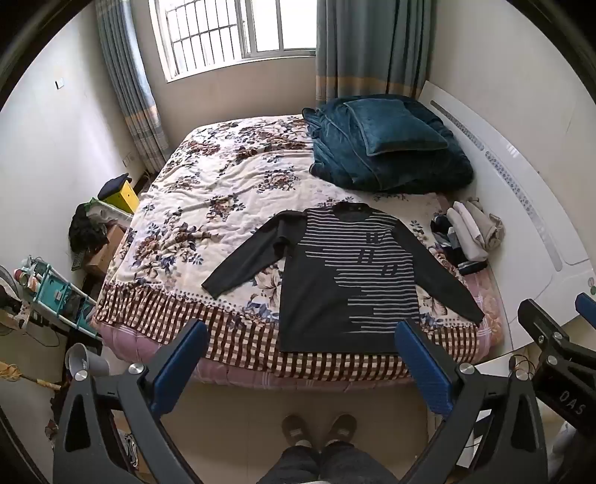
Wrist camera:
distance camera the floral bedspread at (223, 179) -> Approximately 1.10 meters.
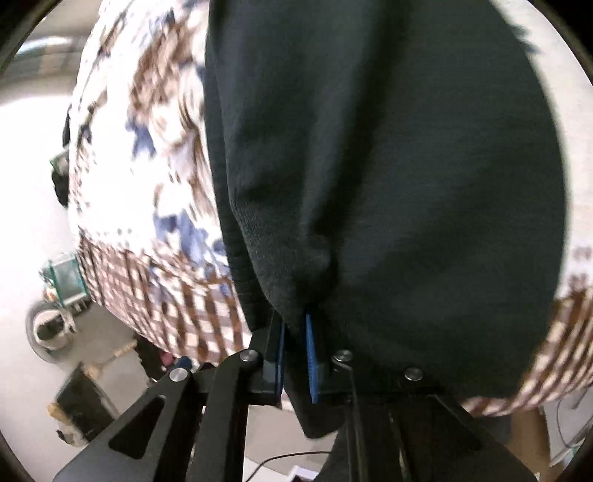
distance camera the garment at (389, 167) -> Approximately 0.12 meters.
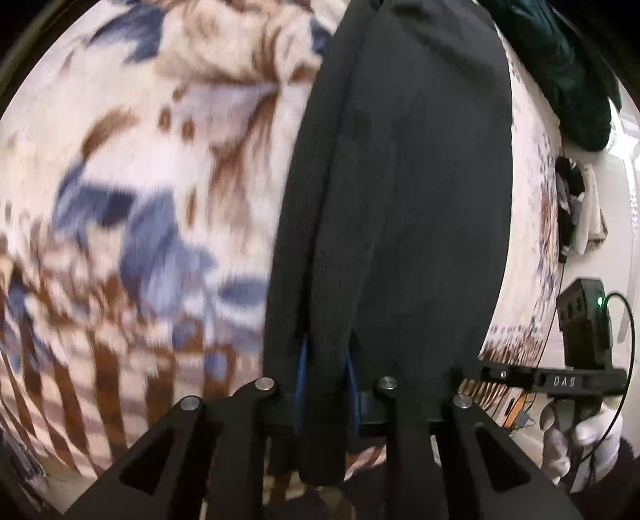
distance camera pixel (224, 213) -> Approximately 0.10 meters.
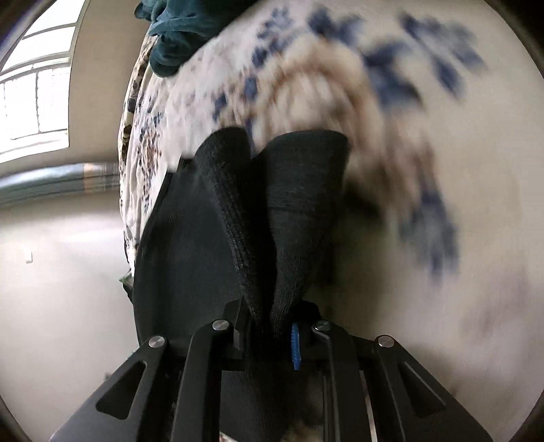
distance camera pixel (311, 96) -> Approximately 0.11 meters.
